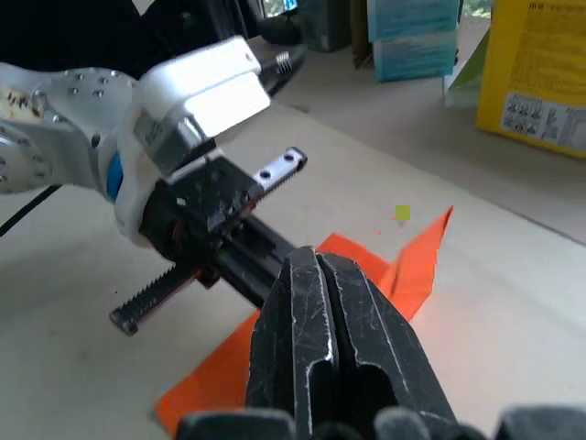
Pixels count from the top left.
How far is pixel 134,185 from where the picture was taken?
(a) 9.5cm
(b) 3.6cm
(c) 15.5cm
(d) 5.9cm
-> c
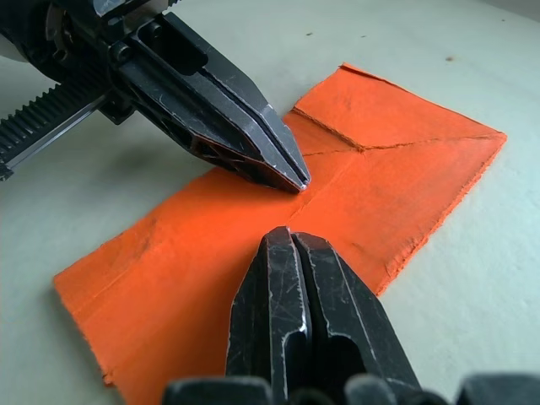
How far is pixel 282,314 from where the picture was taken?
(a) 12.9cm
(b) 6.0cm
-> b
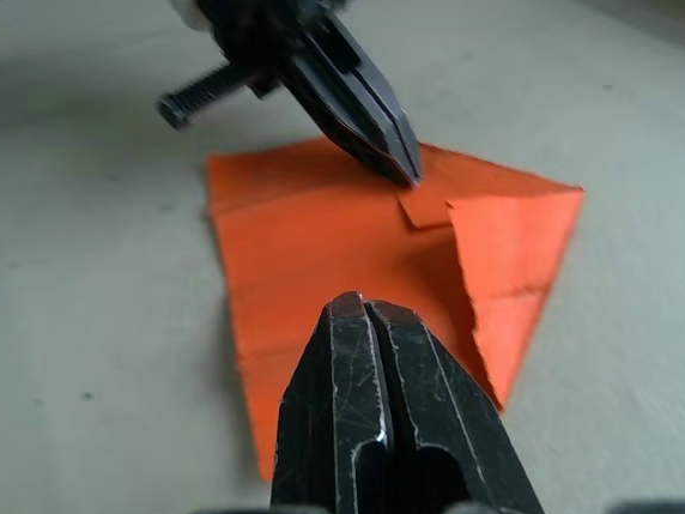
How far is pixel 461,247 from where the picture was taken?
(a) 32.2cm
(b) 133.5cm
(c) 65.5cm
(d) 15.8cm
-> d
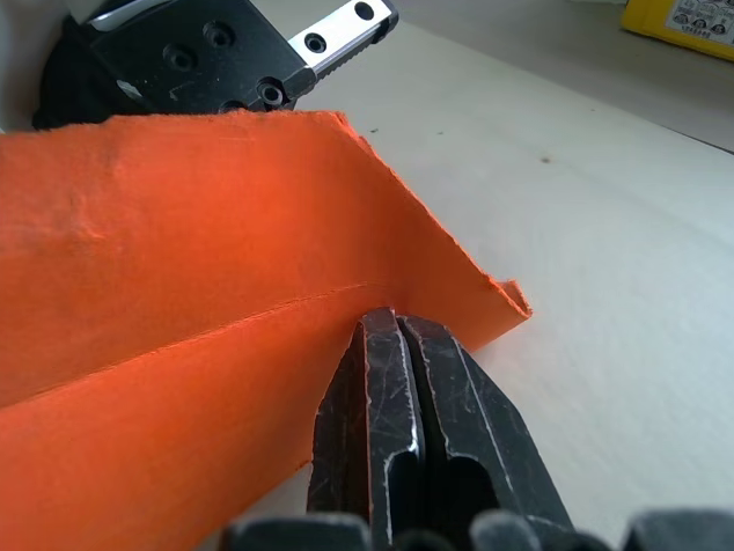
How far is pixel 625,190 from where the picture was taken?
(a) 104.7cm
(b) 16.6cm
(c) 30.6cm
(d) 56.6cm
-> b
